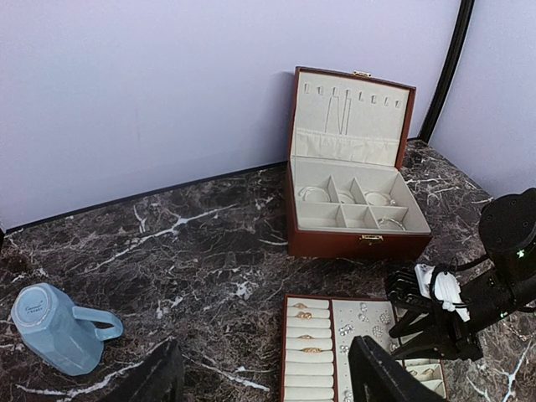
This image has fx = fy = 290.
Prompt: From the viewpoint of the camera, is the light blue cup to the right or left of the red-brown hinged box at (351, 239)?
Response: left

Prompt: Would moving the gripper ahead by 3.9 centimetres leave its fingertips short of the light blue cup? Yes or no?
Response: yes

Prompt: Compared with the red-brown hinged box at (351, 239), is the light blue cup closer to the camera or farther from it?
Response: closer

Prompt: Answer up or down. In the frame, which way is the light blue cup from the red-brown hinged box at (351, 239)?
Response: down

